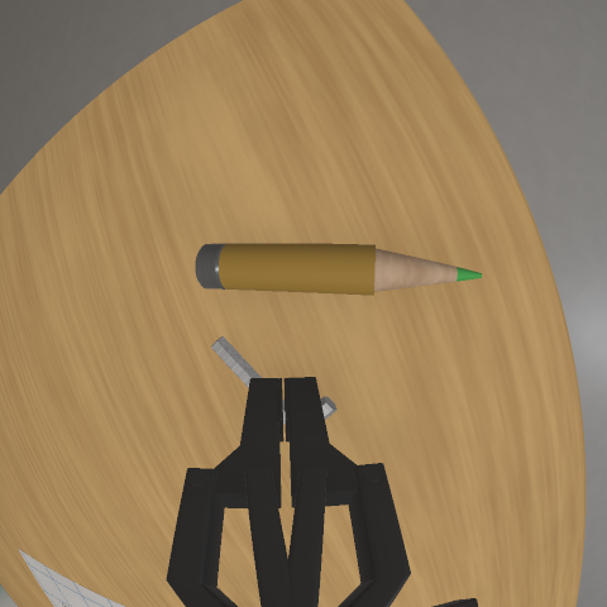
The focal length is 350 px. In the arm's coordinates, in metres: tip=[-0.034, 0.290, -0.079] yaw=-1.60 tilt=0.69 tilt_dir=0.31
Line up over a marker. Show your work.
Marker: at (318, 268)
Going straight down, the gripper lands at: (290, 382)
Gap right in the picture ≈ 0.013 m
Gap up in the picture ≈ 0.039 m
Picture right, in the arm's axes = (cos(yaw), sin(yaw)) = (cos(-1.60), sin(-1.60)) = (-0.029, -1.000)
Picture up, in the arm's axes = (-sin(yaw), cos(yaw)) = (1.000, -0.029)
Move = gap right × picture right + gap up × picture up = 0.013 × (-0.029, -1.000) + 0.039 × (1.000, -0.029) = (0.039, -0.014) m
New position = tip + move = (-0.034, 0.290) + (0.039, -0.014) = (0.005, 0.276) m
Length of the move = √(0.039² + (-0.014)²) = 0.041 m
Lined up already (within 0.02 m)? 0.041 ≥ 0.02, so no
